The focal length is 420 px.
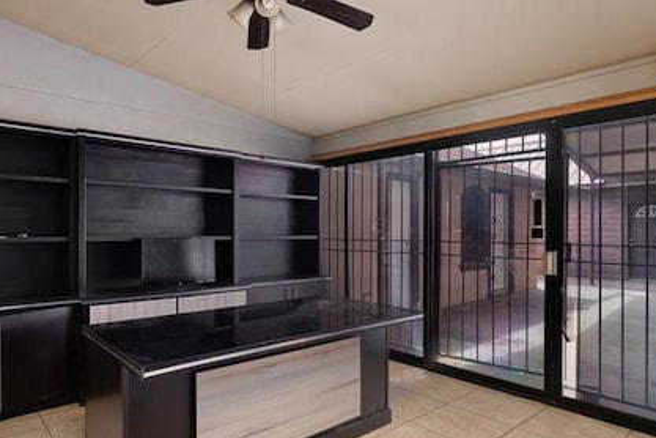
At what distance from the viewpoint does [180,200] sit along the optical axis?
422 centimetres

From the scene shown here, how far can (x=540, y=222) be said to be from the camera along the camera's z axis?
3777 millimetres

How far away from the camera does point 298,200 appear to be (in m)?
5.40

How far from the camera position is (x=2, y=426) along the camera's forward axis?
2.62 meters

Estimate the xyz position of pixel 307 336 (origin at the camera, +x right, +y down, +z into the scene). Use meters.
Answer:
(-0.12, 0.64, 2.27)

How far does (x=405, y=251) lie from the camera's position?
4.79 metres

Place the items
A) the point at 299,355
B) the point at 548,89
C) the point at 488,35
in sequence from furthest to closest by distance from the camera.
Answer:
the point at 548,89 > the point at 488,35 > the point at 299,355

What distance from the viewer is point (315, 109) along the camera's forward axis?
4694 mm

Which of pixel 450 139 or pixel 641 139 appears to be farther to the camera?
pixel 450 139

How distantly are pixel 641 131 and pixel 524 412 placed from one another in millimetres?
2233

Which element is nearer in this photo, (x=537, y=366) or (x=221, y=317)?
(x=221, y=317)

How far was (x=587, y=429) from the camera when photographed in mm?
3146

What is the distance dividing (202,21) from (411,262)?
10.2 feet

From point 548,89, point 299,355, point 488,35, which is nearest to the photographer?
point 299,355

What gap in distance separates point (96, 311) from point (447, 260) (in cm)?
323

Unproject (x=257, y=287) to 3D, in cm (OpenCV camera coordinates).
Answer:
(-76, 72, 432)

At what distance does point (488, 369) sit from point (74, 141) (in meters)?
4.15

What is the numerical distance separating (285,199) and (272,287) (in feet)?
4.18

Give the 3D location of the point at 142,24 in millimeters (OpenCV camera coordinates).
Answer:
(-1449, -1502, 3176)

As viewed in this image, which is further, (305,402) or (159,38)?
(159,38)

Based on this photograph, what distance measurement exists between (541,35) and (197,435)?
326cm

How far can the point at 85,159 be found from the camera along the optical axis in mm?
3427

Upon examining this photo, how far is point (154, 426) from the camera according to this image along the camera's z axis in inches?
72.3
